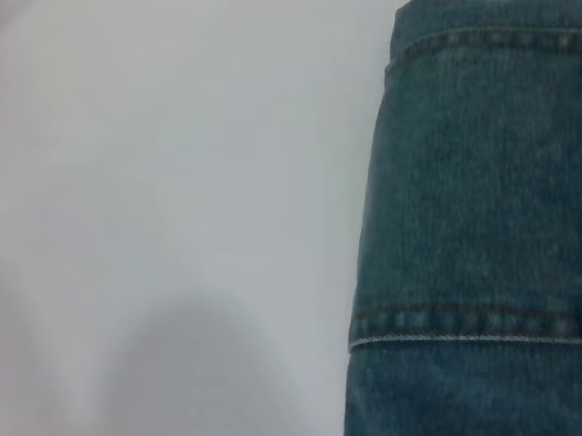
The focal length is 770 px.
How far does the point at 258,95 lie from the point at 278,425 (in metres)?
0.139

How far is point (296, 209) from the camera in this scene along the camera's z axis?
12.37 inches

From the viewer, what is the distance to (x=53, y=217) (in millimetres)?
354

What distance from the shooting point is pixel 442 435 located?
0.770ft

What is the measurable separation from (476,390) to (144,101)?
205 millimetres

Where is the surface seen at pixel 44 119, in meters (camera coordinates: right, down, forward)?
(-0.117, -0.047, 0.374)

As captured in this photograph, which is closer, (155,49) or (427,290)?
(427,290)

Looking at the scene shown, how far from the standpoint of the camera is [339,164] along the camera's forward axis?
0.315 meters

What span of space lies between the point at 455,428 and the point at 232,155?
0.153 m

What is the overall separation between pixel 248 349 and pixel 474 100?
0.127 metres

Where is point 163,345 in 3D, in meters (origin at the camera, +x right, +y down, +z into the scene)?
(-0.051, 0.051, 0.314)

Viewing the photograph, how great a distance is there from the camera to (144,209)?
1.112ft

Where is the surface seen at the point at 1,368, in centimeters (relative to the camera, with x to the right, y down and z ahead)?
(-12.1, 6.3, 33.8)

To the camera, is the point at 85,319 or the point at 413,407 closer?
the point at 413,407

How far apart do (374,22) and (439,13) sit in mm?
47

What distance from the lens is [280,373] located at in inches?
11.59

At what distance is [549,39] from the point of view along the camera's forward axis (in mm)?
269

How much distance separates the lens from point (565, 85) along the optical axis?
26.0cm

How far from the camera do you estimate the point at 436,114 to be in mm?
270

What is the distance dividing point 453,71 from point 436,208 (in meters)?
0.053
